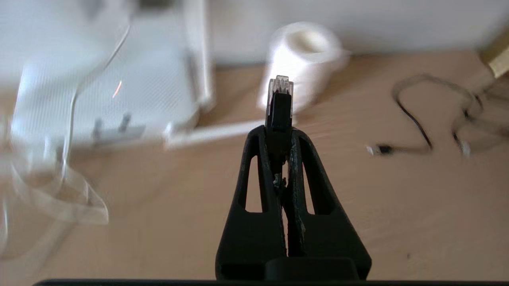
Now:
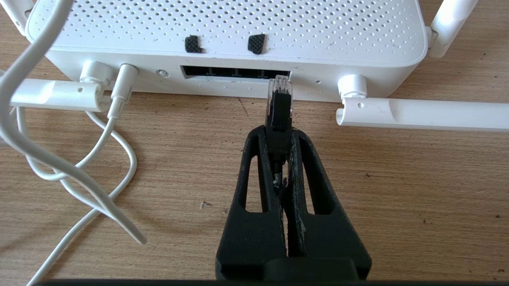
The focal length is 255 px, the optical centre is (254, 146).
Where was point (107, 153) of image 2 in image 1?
[87, 201]
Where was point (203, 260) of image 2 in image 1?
[142, 232]
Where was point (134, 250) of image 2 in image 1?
[110, 237]
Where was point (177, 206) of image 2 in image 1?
[126, 214]
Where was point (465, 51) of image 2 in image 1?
[247, 116]
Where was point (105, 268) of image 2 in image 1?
[98, 248]
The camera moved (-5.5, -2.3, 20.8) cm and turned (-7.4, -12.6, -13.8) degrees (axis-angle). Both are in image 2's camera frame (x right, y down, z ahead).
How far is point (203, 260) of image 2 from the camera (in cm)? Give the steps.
Match in image 1: (142, 232)
Lens distortion: small
Corrected for the turn = (142, 232) rotated by (7.4, 12.6, 13.8) degrees = (194, 172)
Disparity in y = 172 - 260 = -88 px
Pixels from centre = 172 - 146 = 26 px
Depth = (focal length * move down - pixels from centre * move ahead) / disparity = (255 * (-2.3) - 26 * 20.8) / (-88) = (-586.5 - 540.8) / (-88) = -1127.3 / (-88) = 12.8 cm
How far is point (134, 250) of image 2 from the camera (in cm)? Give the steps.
Match in image 1: (110, 237)
Lens distortion: small
Corrected for the turn = (110, 237) rotated by (7.4, 12.6, 13.8) degrees = (168, 169)
Disparity in y = 169 - 250 = -81 px
Pixels from centre = 169 - 146 = 23 px
Depth = (focal length * move down - pixels from centre * move ahead) / disparity = (255 * (-2.3) - 23 * 20.8) / (-81) = (-586.5 - 478.4) / (-81) = -1064.9 / (-81) = 13.1 cm
